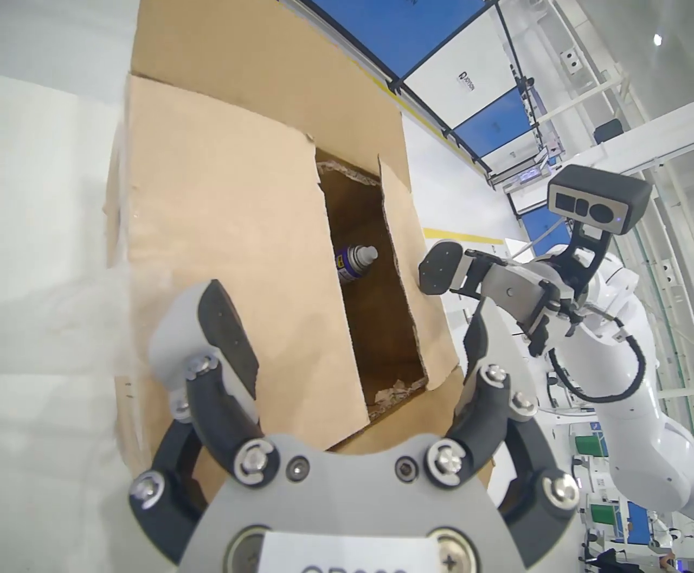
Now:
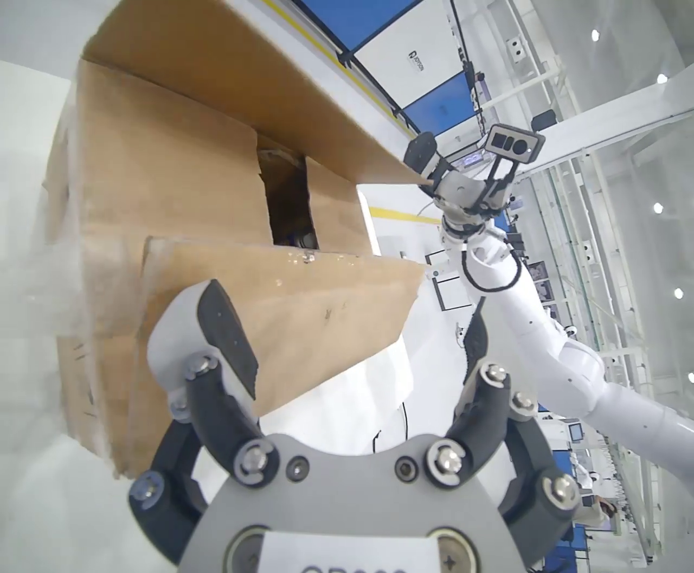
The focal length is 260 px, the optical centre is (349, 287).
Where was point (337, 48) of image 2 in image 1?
[387, 76]
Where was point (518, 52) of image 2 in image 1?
[574, 63]
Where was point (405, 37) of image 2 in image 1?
[455, 59]
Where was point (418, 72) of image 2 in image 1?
[468, 92]
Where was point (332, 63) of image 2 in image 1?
[382, 91]
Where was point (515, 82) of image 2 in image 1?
[572, 93]
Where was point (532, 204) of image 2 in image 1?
hidden
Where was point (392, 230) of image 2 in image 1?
hidden
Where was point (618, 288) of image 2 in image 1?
out of view
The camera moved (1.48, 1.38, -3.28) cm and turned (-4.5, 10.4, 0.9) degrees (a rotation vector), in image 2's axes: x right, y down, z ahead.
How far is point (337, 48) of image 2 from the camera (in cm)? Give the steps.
Match in image 1: (387, 76)
Lens distortion: too large to triangulate
Depth ~ 226.8 cm
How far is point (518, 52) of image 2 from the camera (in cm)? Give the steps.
Match in image 1: (574, 63)
Lens distortion: too large to triangulate
Depth ~ 443.0 cm
